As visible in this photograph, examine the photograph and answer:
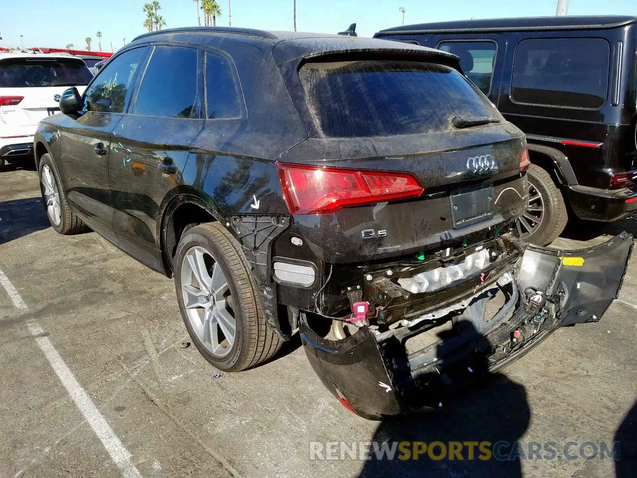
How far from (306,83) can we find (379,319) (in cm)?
117

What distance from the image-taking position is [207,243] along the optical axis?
8.66 ft

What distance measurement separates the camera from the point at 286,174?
7.04 ft

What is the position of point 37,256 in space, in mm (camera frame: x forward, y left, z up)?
(4637, 2687, -165)

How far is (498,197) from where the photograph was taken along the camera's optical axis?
262 cm

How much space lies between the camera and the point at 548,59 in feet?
14.8

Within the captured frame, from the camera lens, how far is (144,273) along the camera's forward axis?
425 cm

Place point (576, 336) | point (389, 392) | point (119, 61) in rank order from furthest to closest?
point (119, 61) > point (576, 336) > point (389, 392)

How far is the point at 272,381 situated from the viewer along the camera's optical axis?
279 cm

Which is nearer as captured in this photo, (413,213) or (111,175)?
(413,213)

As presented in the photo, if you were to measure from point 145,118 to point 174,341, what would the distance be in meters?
1.48

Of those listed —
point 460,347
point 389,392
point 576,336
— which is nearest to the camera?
point 389,392

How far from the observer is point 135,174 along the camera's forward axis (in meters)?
3.18

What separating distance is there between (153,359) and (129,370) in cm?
16

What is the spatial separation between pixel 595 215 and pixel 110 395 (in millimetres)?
4011

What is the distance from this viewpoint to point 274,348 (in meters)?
2.71

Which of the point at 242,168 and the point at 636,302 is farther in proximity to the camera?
the point at 636,302

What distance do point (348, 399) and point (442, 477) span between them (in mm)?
522

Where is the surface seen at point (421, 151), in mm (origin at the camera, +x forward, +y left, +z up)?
(2211, -467, 396)

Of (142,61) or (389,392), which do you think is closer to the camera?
(389,392)

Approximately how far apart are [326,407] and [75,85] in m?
7.91

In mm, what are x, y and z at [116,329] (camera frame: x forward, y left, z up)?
(3332, 1390, -622)

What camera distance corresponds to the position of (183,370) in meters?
2.89
